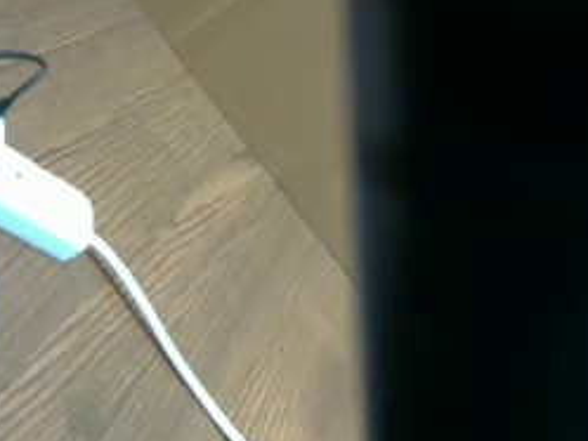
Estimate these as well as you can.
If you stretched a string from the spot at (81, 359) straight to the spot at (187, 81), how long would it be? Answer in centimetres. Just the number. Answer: 48.7
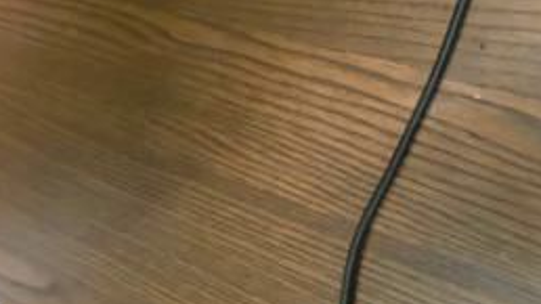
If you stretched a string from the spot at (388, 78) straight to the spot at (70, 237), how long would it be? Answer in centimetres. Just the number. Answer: 21.0
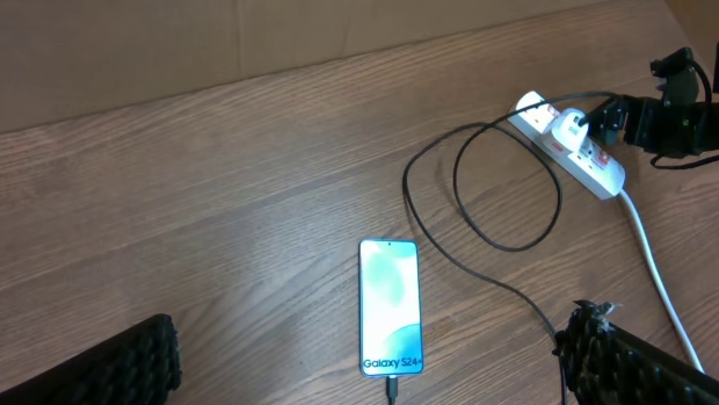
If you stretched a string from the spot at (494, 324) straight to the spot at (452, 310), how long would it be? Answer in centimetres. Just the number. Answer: 6.1
